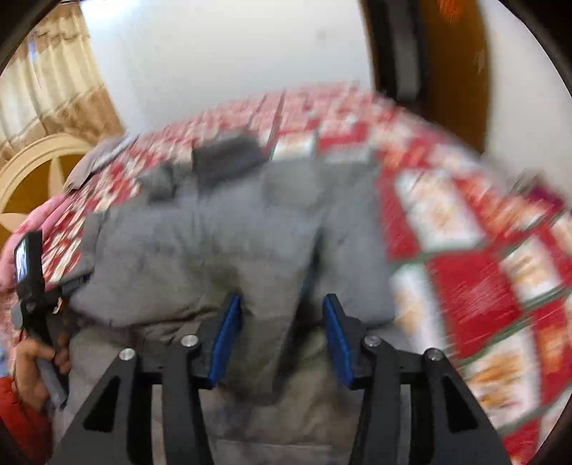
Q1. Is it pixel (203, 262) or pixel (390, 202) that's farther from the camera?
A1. pixel (390, 202)

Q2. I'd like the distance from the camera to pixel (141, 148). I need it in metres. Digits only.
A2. 0.870

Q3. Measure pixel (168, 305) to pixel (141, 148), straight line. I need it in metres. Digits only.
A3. 1.092

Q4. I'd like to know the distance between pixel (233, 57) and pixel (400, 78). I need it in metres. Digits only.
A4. 2.737

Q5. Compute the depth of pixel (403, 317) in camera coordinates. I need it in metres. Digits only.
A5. 0.128

